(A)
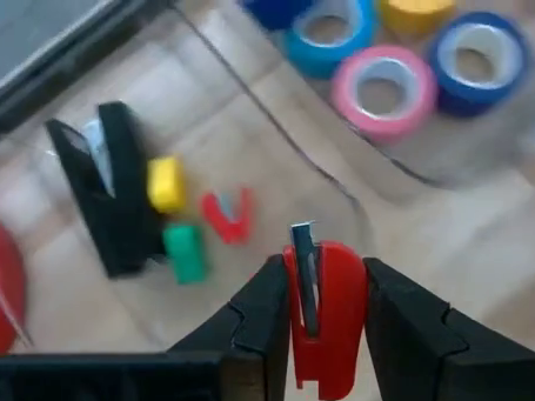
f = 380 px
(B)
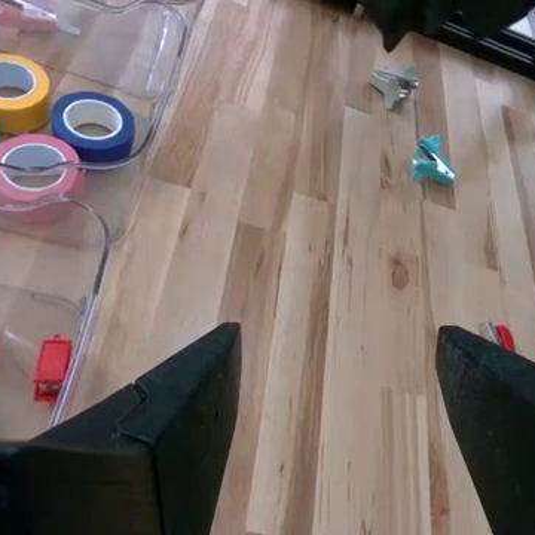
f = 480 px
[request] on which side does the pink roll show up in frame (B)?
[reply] left
